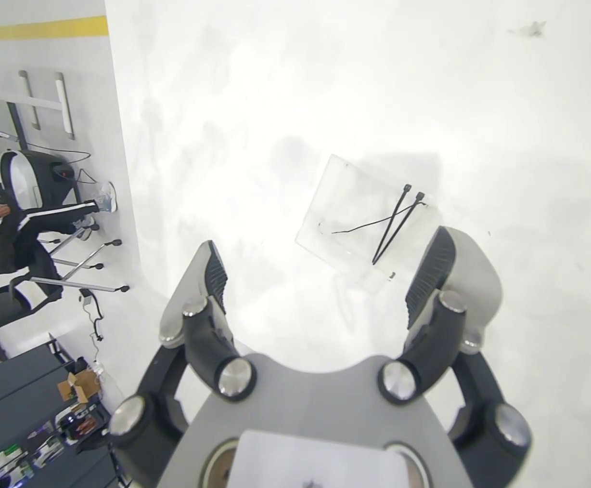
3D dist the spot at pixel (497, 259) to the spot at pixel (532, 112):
11 centimeters
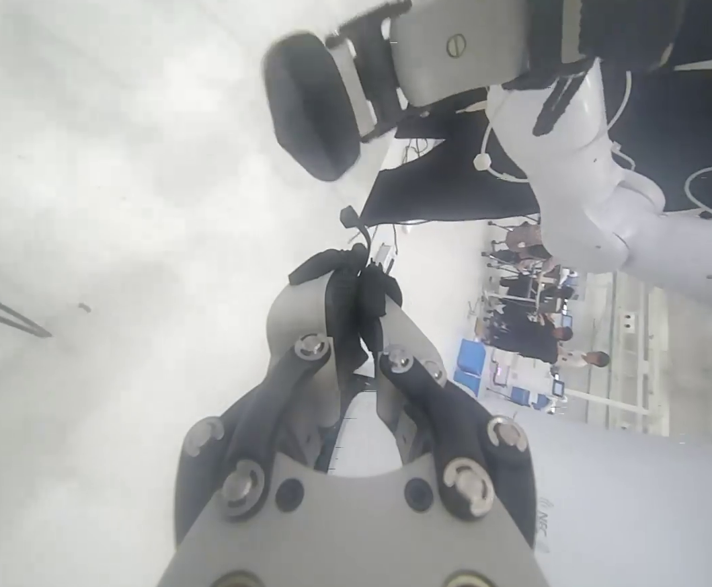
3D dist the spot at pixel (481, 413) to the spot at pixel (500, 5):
15 centimeters
